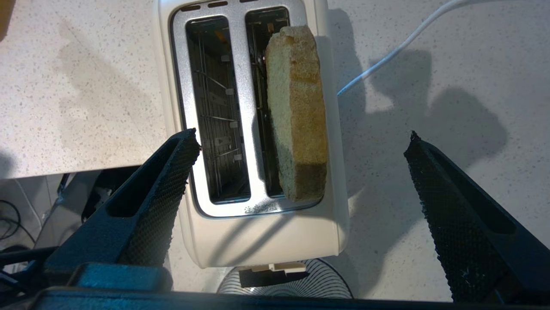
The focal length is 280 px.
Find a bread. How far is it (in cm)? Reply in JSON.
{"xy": [296, 116], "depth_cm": 12.7}
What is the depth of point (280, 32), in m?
0.14
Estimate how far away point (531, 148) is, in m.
0.35
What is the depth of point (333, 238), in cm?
20.2
